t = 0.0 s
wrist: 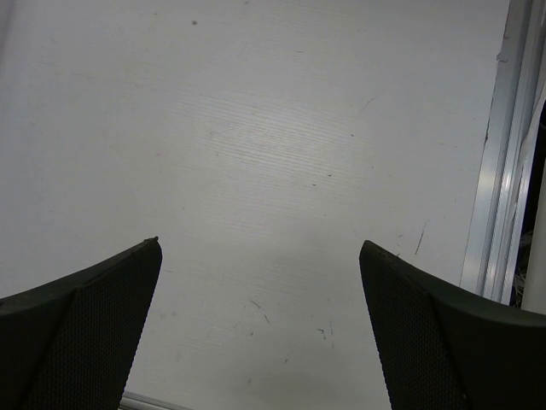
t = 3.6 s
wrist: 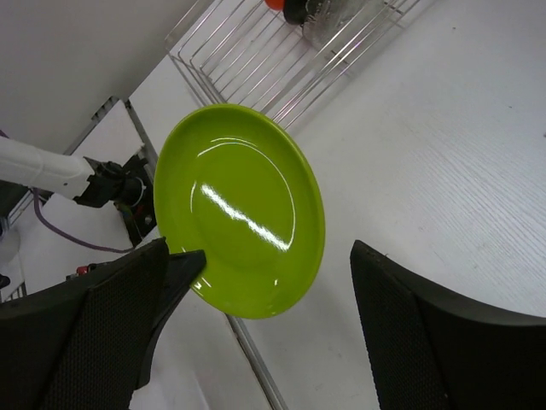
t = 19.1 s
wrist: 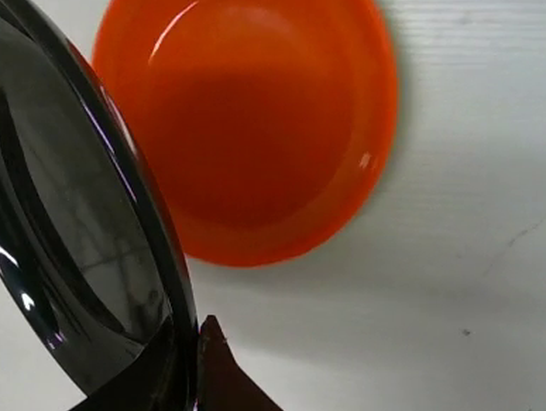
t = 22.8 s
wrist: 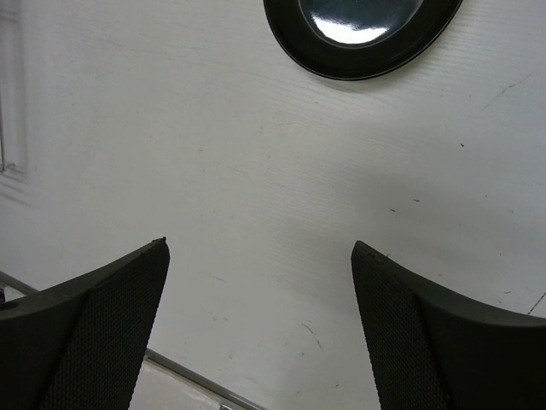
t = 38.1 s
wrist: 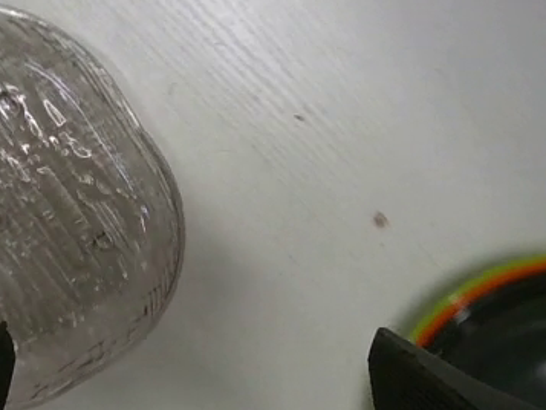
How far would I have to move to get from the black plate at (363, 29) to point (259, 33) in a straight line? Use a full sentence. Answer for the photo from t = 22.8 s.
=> Point (259, 33) lies at a distance from the black plate at (363, 29) of about 9.6 centimeters.
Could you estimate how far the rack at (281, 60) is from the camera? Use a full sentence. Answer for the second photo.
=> Looking through the camera, the rack at (281, 60) is about 63.2 centimeters away.
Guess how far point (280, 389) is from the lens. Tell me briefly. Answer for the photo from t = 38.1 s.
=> Point (280, 389) appears at a camera distance of 26.5 centimeters.
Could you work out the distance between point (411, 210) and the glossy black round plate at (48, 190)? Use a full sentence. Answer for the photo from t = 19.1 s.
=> The Euclidean distance from point (411, 210) to the glossy black round plate at (48, 190) measures 15.9 centimeters.
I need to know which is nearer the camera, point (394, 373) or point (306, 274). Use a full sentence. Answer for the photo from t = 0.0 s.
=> Of point (394, 373) and point (306, 274), the shallower in depth is point (394, 373).
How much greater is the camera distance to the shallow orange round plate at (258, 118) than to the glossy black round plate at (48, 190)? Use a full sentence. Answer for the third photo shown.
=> How much farther the shallow orange round plate at (258, 118) is than the glossy black round plate at (48, 190) from the camera: 8.3 centimeters.
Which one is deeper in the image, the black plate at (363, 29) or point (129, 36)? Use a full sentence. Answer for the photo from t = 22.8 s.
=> Between the black plate at (363, 29) and point (129, 36), the one that lies farther from the camera is point (129, 36).
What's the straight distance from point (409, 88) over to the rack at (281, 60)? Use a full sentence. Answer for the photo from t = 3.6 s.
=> Point (409, 88) and the rack at (281, 60) sit about 25.2 centimeters from each other.
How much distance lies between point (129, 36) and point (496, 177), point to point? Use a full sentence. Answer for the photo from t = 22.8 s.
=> A string stretched from point (129, 36) to point (496, 177) would measure 37.5 centimeters.
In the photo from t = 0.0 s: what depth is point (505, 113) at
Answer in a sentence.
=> The distance from the camera to point (505, 113) comes out to 40.1 centimeters.
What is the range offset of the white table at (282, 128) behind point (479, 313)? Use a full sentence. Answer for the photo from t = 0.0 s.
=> Compared with point (479, 313), the white table at (282, 128) is farther from the lens by 34.8 centimeters.
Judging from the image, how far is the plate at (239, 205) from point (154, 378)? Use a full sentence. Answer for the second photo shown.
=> The straight-line distance between the plate at (239, 205) and point (154, 378) is 48.6 centimeters.
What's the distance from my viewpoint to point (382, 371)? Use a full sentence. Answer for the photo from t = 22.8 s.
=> By my estimate, point (382, 371) is 10.7 centimeters from the camera.
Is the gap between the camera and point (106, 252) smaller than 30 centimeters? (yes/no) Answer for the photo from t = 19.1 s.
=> yes
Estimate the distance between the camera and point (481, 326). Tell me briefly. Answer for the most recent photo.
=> Point (481, 326) is at a depth of 24.8 centimeters.
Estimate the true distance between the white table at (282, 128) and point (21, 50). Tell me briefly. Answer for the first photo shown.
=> Straight-line distance, the white table at (282, 128) to point (21, 50): 38.1 centimeters.
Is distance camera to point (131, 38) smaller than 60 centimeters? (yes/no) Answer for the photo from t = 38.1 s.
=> yes
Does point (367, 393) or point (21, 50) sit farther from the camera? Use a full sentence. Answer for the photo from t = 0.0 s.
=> Out of point (367, 393) and point (21, 50), the one further from the camera is point (21, 50).
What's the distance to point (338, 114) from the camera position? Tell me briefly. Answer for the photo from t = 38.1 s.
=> The depth at point (338, 114) is 25.1 centimeters.
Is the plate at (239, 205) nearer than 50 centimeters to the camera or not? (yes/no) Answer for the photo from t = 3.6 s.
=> yes
